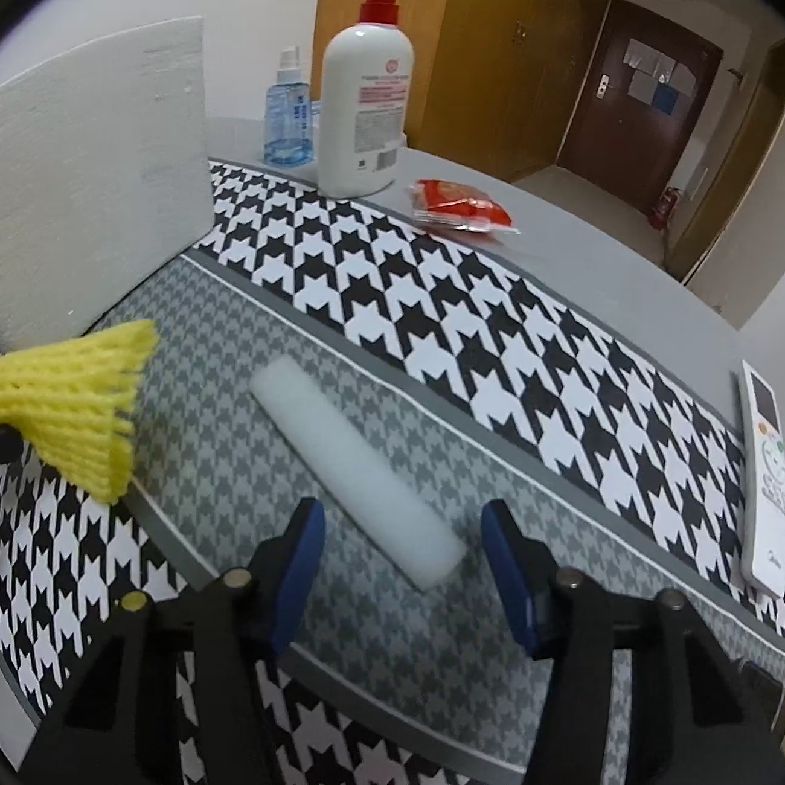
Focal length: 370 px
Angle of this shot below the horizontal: 54 deg
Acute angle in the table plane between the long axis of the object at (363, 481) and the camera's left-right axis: 48 deg
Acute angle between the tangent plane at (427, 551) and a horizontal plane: 11 deg
